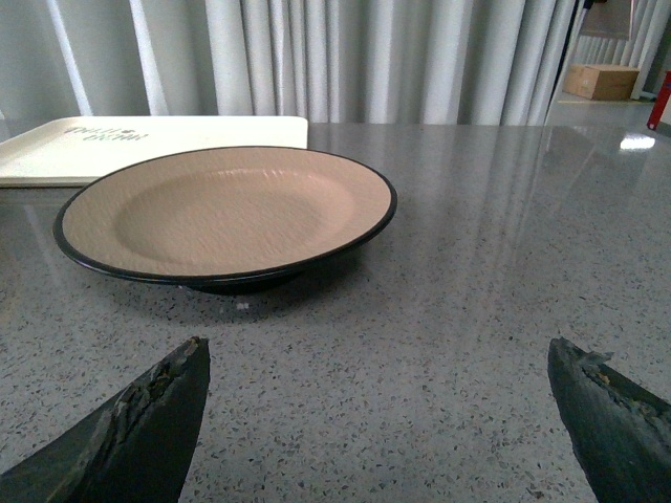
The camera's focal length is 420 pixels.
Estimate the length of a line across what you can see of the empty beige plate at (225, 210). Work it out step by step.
Actual size ≈ 20.2 cm
Opposite edges: (53, 230), (395, 212)
Size in the image = √((395 - 53)² + (230 - 212)²) = 342 px
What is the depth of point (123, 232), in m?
0.271
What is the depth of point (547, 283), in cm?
28.8
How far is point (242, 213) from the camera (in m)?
0.327
